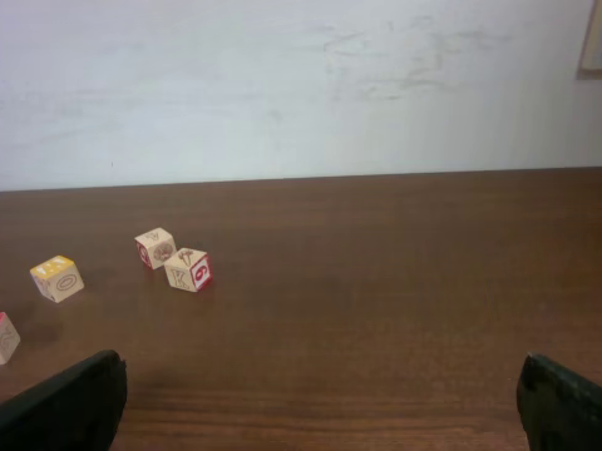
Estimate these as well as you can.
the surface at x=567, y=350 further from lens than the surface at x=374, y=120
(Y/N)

N

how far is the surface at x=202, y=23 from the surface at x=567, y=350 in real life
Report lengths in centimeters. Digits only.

55.7

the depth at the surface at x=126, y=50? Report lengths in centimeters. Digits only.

57.2

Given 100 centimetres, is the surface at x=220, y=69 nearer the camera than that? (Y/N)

Y

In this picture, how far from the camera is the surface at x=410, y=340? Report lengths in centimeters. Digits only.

33.1

